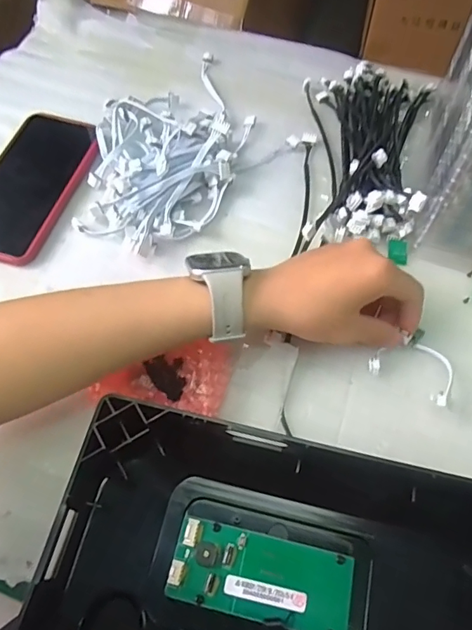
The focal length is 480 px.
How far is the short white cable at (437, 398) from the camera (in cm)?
35.8
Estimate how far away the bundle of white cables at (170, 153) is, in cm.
45.3
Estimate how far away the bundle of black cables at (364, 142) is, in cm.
45.9
